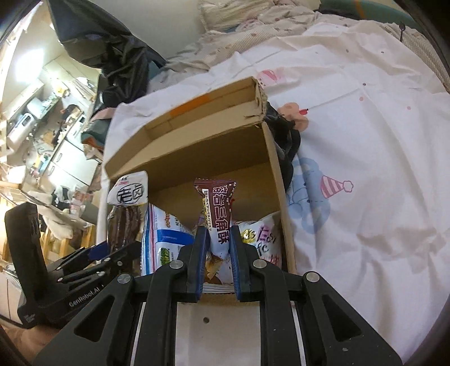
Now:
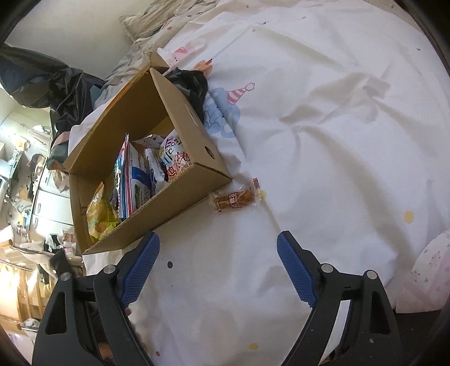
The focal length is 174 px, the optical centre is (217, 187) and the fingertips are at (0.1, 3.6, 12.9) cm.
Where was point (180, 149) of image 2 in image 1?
[274, 249]
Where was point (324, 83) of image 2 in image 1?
[408, 226]
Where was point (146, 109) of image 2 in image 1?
[233, 157]
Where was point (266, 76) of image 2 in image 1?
[365, 181]
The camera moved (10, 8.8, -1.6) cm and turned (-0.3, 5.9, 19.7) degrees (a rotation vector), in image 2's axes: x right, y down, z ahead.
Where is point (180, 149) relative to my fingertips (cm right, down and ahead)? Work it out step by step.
In image 1: (274, 249)
Lens distortion: small
Corrected for the turn = (274, 249) rotated by (0.3, -5.9, -19.7) degrees = (272, 227)
Disparity in x = 272 − 180 = 92 px
Pixels from centre = 272 − 217 = 55 px
Depth = (focal length × move right − pixels from centre × move ahead) / disparity = (174 × 10 − 55 × (-1.6)) / 92 = (1740 − (-88)) / 92 = 1828 / 92 = 19.9 cm
Right of the camera ≈ -4.4 cm
Down from the camera ≈ -4.5 cm
Offset = (right, down, depth) − fingertips = (-4.4, -4.5, 19.9) − (0.1, 3.6, 12.9) = (-4.5, -8.1, 7.0) cm
Between the fingers? no
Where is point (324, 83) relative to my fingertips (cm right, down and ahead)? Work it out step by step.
In image 1: (408, 226)
Lens distortion: too large to triangulate
Estimated depth ≈ 15.2 cm
Right of the camera ≈ 13.0 cm
Down from the camera ≈ -12.6 cm
Offset = (right, down, depth) − fingertips = (13.0, -12.6, 15.2) − (0.1, 3.6, 12.9) = (12.9, -16.2, 2.3) cm
Between the fingers? no
